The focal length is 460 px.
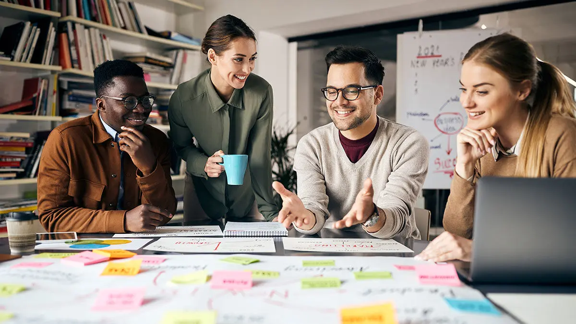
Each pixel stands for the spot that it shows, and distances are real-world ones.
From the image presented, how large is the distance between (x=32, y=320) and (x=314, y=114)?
3.58 m

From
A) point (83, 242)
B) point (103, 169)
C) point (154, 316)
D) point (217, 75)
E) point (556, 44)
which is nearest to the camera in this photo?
point (154, 316)

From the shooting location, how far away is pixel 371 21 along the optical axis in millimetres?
3691

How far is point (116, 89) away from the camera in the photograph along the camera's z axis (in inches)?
69.4

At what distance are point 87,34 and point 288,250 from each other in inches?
105

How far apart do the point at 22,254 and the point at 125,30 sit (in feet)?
8.76

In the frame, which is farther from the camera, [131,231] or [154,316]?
[131,231]

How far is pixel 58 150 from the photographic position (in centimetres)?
164

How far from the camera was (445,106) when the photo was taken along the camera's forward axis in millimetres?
3289

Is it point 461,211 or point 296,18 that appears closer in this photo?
point 461,211

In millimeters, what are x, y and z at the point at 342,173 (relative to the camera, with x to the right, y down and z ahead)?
(212, 45, 1793)

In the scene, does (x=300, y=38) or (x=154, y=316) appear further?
(x=300, y=38)

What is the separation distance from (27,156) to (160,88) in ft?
4.06

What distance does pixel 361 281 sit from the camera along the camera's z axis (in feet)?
3.16

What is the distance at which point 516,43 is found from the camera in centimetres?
135

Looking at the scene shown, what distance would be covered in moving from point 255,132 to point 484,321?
148 centimetres

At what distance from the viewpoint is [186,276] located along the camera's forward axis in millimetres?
974

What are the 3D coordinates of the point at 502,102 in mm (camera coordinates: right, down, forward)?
(634, -176, 1347)

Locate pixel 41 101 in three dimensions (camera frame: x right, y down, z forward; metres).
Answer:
(-1.62, -0.40, 3.00)

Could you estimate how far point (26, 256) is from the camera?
1.18 meters

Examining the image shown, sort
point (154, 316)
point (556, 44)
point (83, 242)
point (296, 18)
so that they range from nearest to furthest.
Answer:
point (154, 316), point (83, 242), point (556, 44), point (296, 18)

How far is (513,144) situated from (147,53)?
294 cm

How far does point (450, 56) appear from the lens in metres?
3.27
